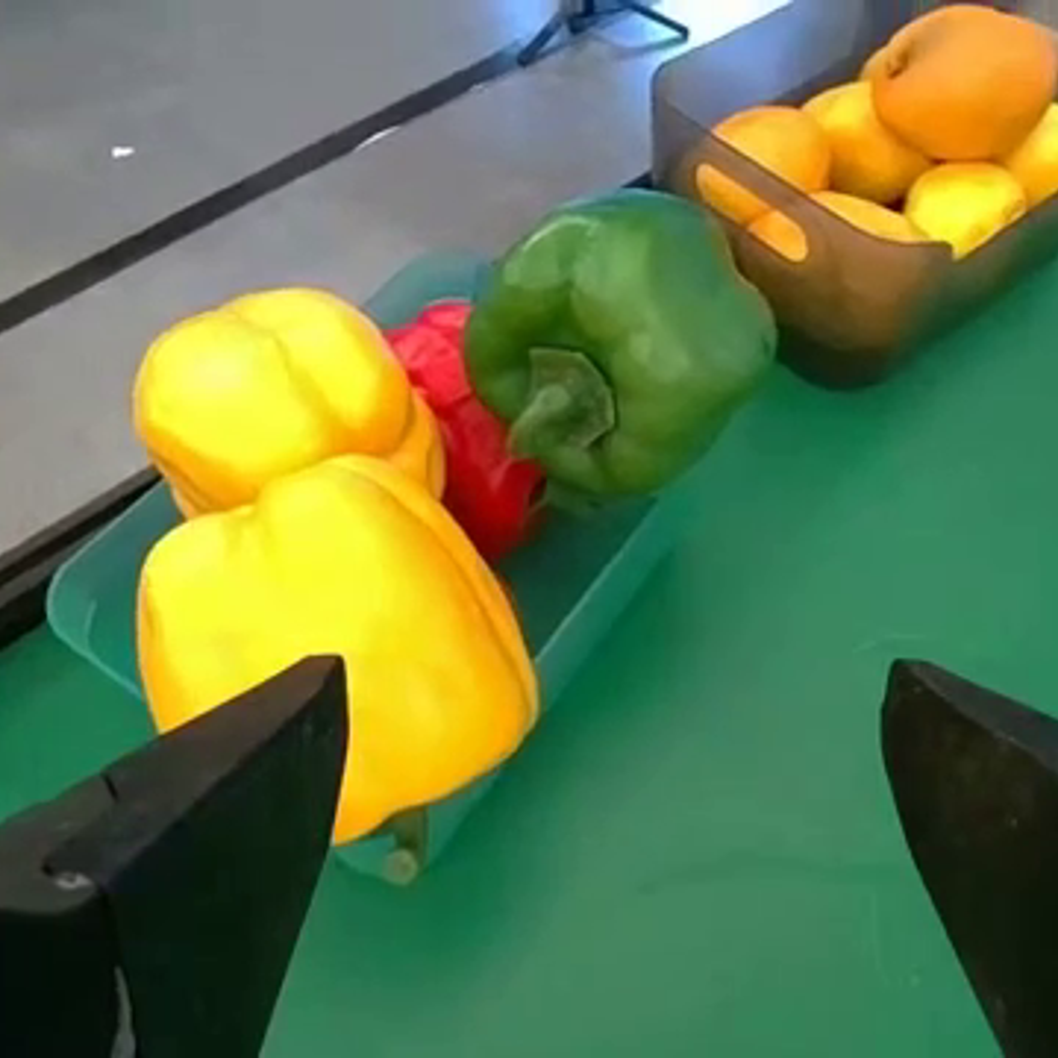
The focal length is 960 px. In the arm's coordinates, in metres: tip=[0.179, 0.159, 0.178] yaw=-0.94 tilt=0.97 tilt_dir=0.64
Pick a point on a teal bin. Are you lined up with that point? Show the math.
Teal bin: at (89, 618)
Spot straight below the gripper: (574, 1005)
Error right in the picture ~ -0.133 m
Error up in the picture ~ 0.085 m
Picture right, in the arm's axes = (cos(yaw), sin(yaw)) = (cos(-0.94), sin(-0.94)) = (0.590, -0.808)
Picture up, in the arm's axes = (-sin(yaw), cos(yaw)) = (0.808, 0.590)
Move = error right * picture right + error up * picture up = -0.133 * (0.590, -0.808) + 0.085 * (0.808, 0.590) = (-0.010, 0.158) m
Target = tip + move = (0.179, 0.159) + (-0.010, 0.158) = (0.169, 0.317) m
Length of the move = sqrt((-0.010)**2 + 0.158**2) = 0.158 m
Lined up (within 0.02 m)? 0.158 >= 0.02, so no
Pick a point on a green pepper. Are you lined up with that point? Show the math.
Green pepper: at (624, 333)
Spot straight below the gripper: (574, 1005)
Error right in the picture ~ 0.011 m
Error up in the picture ~ 0.127 m
Picture right, in the arm's axes = (cos(yaw), sin(yaw)) = (cos(-0.94), sin(-0.94)) = (0.590, -0.808)
Picture up, in the arm's axes = (-sin(yaw), cos(yaw)) = (0.808, 0.590)
Move = error right * picture right + error up * picture up = 0.011 * (0.590, -0.808) + 0.127 * (0.808, 0.590) = (0.109, 0.066) m
Target = tip + move = (0.179, 0.159) + (0.109, 0.066) = (0.288, 0.225) m
Length of the move = sqrt(0.109**2 + 0.066**2) = 0.127 m
Lined up (within 0.02 m)? 0.127 >= 0.02, so no
